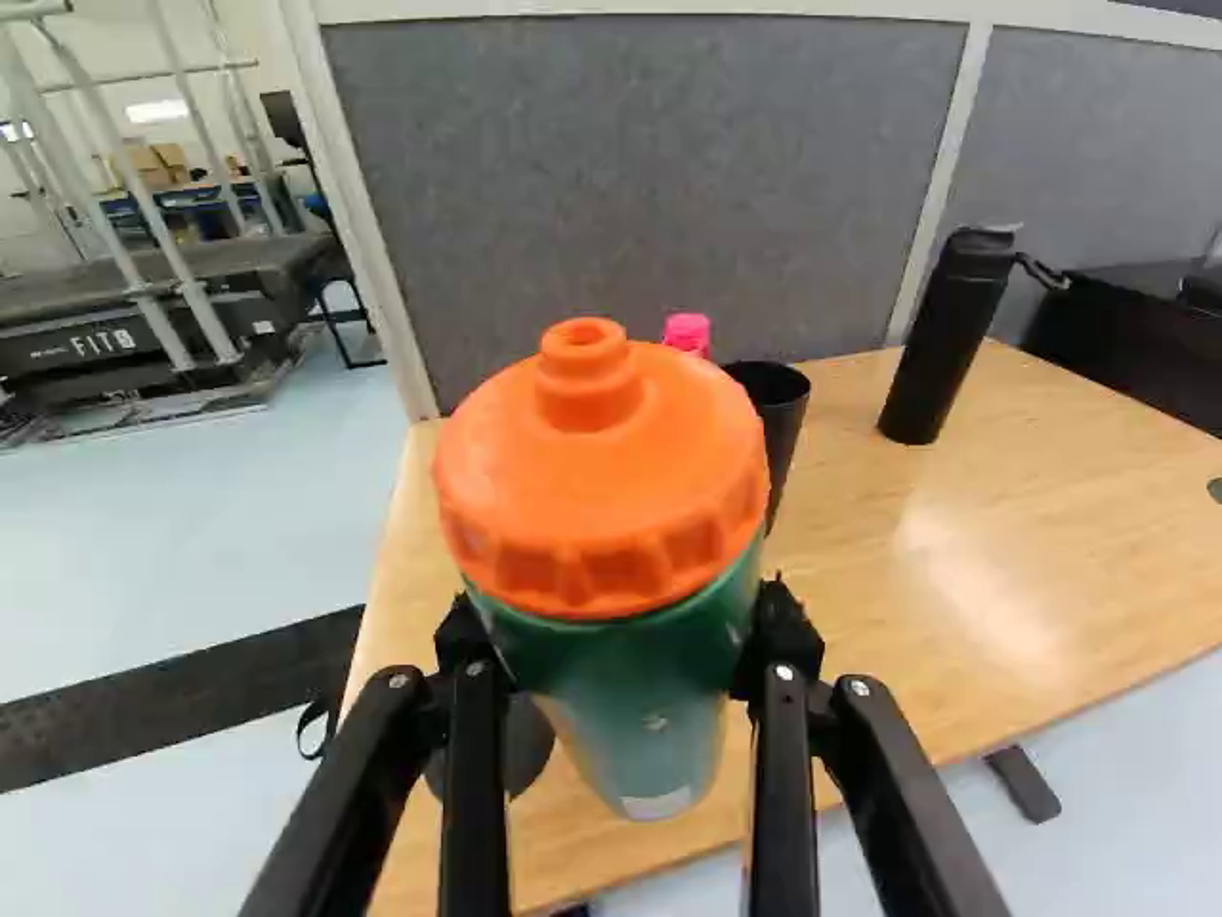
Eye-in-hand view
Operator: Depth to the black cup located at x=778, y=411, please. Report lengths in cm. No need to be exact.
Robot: 36 cm.
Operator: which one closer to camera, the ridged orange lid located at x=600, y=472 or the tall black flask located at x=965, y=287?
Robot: The ridged orange lid.
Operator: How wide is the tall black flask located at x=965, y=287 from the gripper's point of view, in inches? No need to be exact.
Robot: 3 in.
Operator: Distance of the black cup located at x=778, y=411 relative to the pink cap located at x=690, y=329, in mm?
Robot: 185 mm.
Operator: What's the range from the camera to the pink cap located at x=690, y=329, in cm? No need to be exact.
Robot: 50 cm.
